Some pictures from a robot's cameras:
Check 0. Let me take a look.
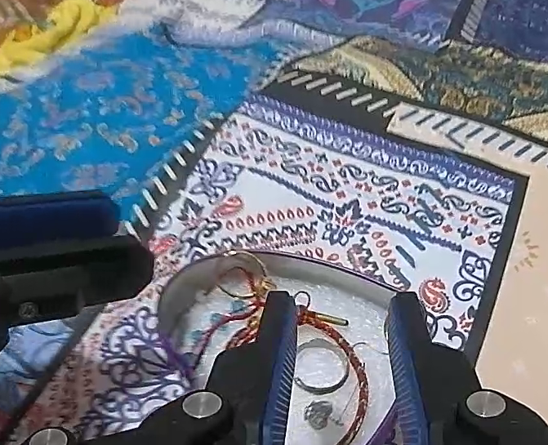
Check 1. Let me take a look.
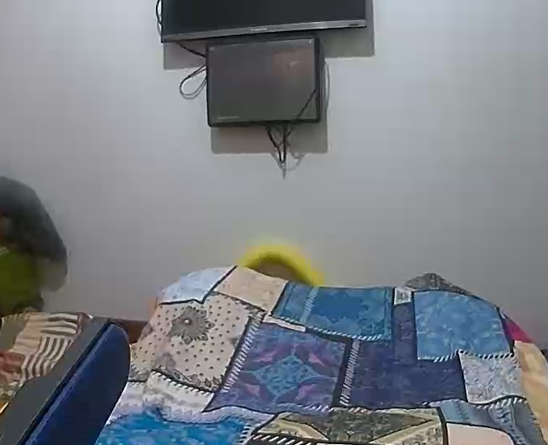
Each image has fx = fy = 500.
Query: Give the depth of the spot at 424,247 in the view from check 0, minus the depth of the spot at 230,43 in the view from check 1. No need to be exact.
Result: -1418 millimetres
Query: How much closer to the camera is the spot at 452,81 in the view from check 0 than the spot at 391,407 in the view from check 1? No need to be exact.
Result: 457 millimetres
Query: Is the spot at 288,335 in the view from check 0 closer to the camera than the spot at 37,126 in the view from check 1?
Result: Yes
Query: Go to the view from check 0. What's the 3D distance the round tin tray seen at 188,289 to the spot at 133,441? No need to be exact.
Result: 118 millimetres
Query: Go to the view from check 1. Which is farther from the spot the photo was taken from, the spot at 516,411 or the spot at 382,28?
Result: The spot at 382,28
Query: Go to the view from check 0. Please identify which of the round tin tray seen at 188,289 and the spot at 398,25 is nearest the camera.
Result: The round tin tray seen at 188,289
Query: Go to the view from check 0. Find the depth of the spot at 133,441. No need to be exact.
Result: 76 millimetres
